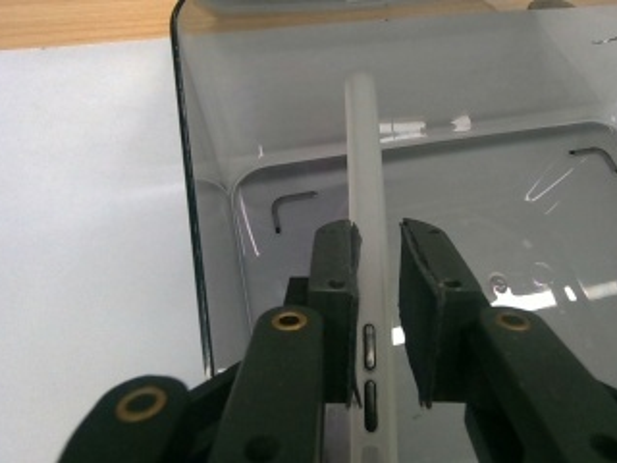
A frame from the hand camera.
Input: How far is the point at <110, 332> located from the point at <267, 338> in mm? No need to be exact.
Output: 131 mm.
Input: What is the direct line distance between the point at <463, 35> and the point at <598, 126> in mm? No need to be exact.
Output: 95 mm.
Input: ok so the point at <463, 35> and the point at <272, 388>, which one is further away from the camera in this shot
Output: The point at <463, 35>.
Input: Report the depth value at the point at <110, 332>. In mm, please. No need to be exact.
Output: 174 mm.
